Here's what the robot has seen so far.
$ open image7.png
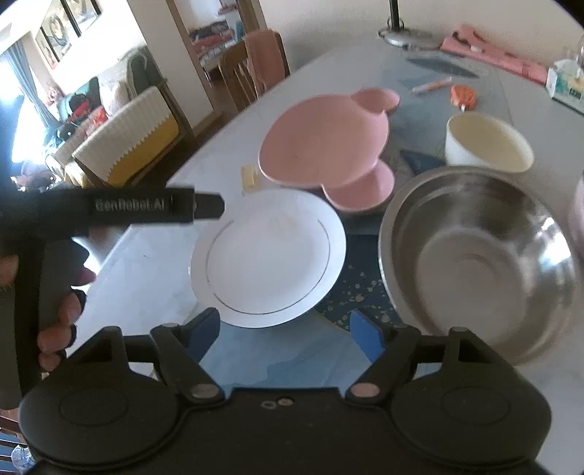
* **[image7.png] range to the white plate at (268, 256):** 27 cm
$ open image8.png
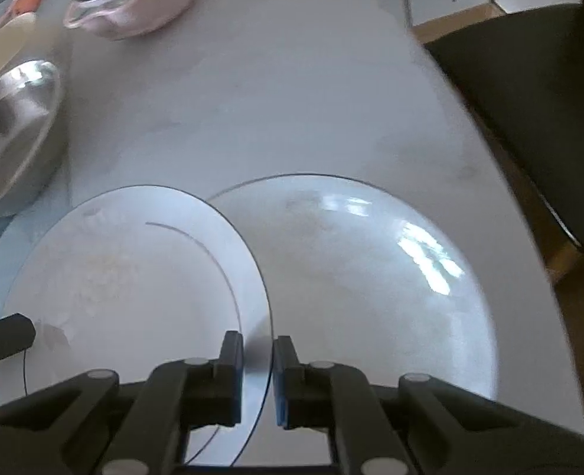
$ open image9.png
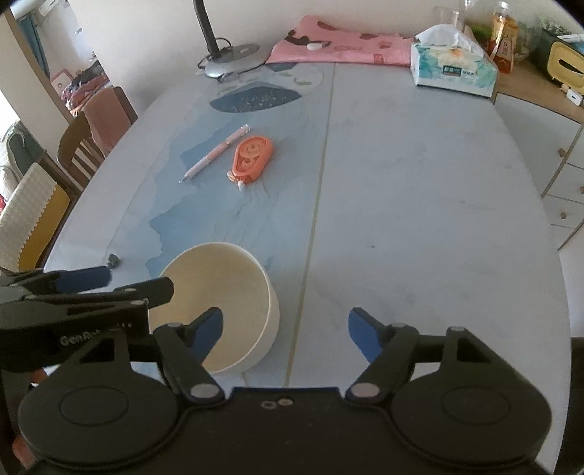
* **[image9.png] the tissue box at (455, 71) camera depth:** 34 cm
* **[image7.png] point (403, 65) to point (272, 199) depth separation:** 18 cm
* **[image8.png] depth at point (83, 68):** 40 cm
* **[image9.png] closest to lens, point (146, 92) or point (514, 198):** Point (514, 198)
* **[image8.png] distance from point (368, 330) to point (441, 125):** 14 cm
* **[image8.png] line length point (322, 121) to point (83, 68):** 28 cm
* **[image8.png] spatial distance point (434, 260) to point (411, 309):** 3 cm
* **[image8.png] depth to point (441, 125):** 27 cm
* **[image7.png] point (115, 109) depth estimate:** 146 cm
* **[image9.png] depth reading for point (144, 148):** 46 cm
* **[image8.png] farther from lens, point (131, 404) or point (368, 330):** Point (368, 330)
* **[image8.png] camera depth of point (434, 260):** 21 cm
